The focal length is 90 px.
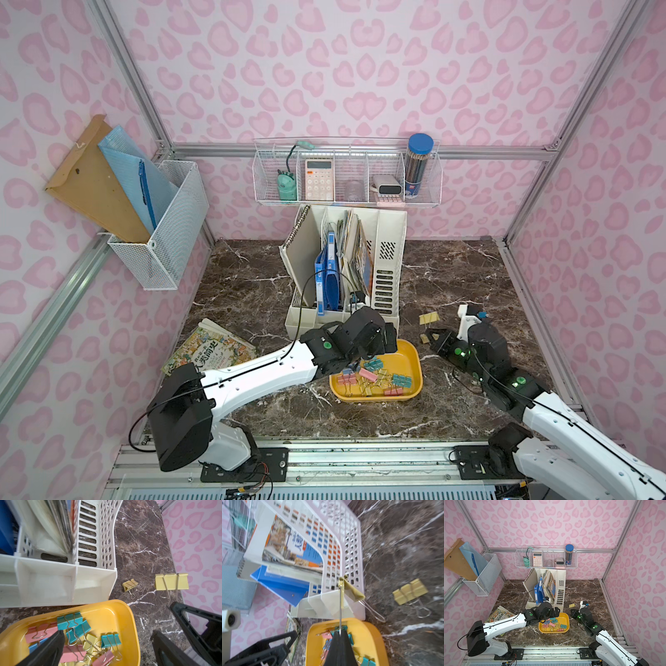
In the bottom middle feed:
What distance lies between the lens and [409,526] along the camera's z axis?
0.205 m

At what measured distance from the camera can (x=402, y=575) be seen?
0.196 meters

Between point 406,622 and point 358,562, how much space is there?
0.179 meters

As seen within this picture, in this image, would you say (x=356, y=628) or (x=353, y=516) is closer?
(x=356, y=628)

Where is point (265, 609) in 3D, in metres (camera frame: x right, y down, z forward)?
(-0.486, 0.177, 0.702)

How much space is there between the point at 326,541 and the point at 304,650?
1.468 ft

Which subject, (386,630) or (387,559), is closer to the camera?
(386,630)

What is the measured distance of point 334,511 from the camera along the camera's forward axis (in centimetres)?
24.7

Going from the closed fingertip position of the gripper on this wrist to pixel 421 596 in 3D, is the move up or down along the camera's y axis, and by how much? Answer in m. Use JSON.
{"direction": "up", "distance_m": 0.028}

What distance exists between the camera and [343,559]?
0.758ft

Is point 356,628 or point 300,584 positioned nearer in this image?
point 356,628

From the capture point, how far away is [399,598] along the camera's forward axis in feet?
0.574

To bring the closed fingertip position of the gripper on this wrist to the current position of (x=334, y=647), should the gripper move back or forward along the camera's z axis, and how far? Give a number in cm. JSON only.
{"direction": "back", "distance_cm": 2.5}

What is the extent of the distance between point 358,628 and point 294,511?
0.345 m

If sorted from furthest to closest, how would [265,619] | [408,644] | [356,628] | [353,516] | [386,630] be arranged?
1. [265,619]
2. [353,516]
3. [356,628]
4. [386,630]
5. [408,644]

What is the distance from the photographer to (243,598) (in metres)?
0.553

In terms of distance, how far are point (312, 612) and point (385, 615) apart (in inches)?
11.44

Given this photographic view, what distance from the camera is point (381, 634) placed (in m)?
0.202

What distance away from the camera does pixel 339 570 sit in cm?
33.2

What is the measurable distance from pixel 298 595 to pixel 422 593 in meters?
0.354

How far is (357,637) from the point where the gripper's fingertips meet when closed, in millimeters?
180

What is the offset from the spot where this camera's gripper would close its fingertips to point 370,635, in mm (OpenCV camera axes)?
(59, 34, 63)

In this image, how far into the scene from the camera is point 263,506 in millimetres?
278

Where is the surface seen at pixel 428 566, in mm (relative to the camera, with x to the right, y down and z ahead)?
(181, -30, 165)

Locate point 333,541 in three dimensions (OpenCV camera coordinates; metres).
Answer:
(0.002, -0.139, 0.340)

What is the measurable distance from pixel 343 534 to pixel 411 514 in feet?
0.537

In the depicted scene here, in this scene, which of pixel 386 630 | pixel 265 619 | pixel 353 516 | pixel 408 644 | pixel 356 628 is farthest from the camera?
pixel 265 619
